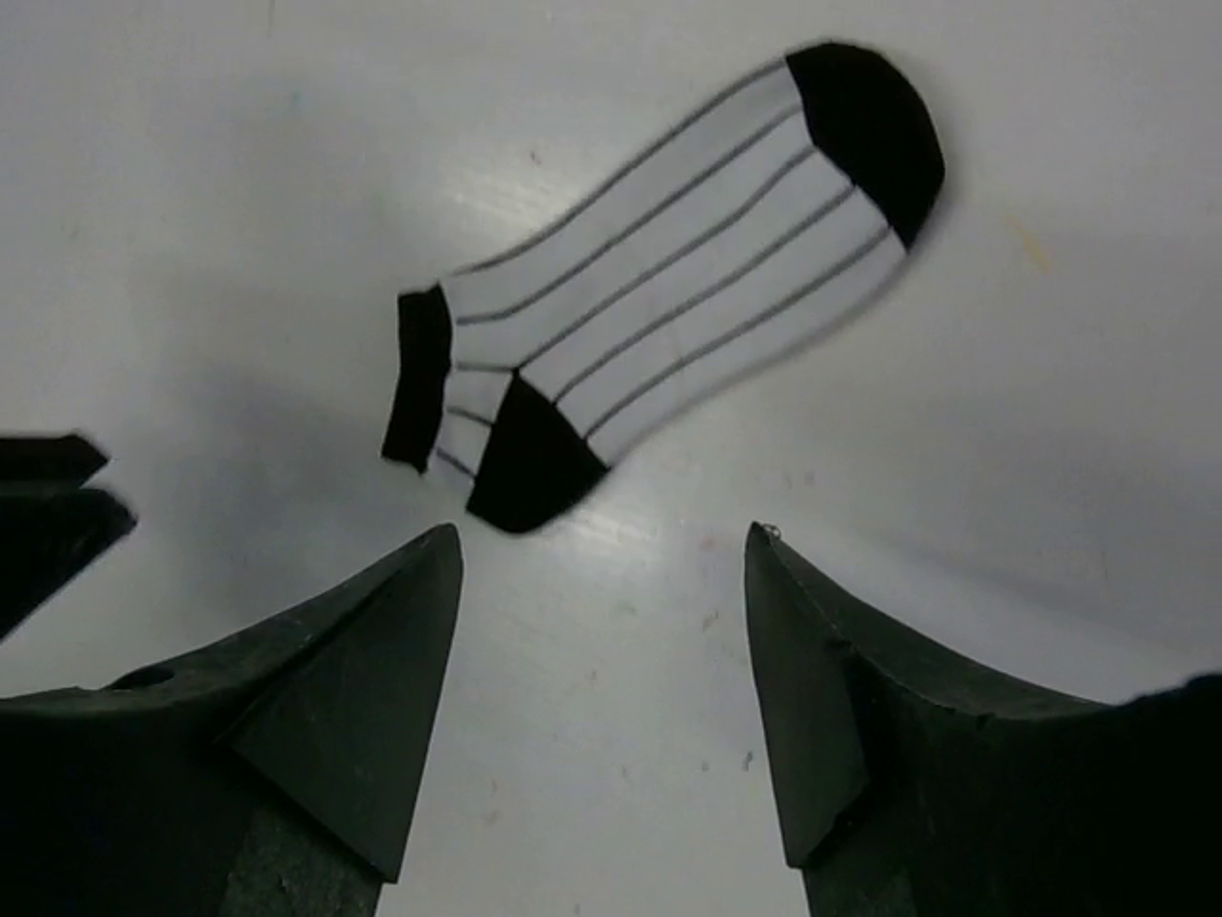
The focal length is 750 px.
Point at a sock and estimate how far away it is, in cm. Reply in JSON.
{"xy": [770, 214], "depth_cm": 24.4}
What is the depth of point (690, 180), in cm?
25.0
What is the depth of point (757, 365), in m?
0.250
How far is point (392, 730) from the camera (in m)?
0.107
